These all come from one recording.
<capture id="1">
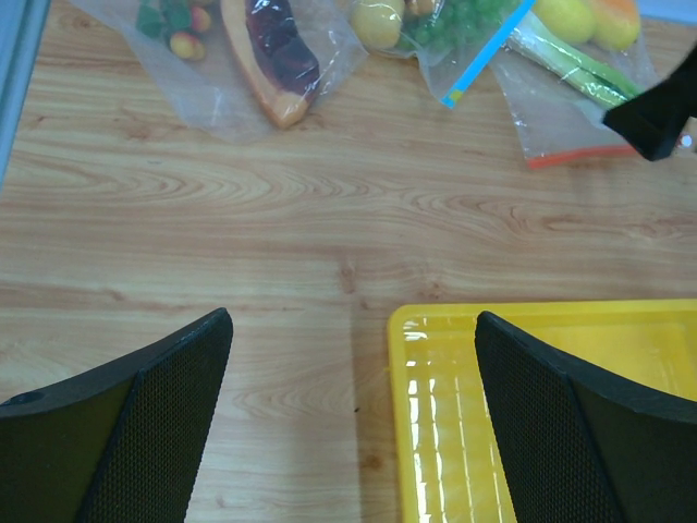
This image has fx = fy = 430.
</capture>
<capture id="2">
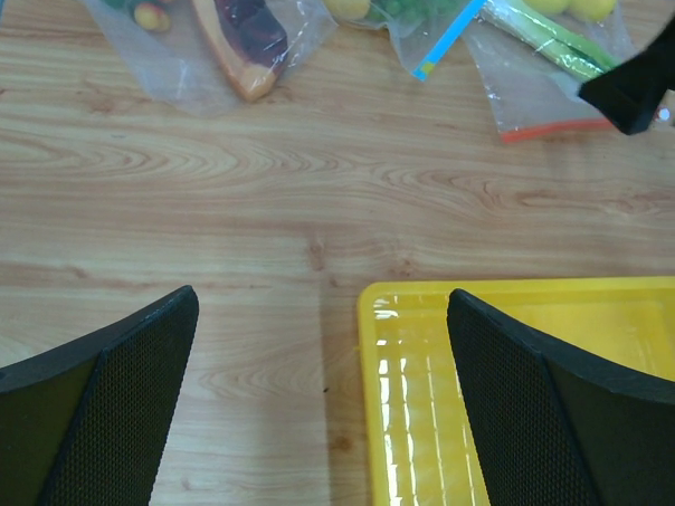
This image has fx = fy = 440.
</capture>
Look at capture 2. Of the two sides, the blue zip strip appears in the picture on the right.
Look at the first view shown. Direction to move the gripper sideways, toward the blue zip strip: right.
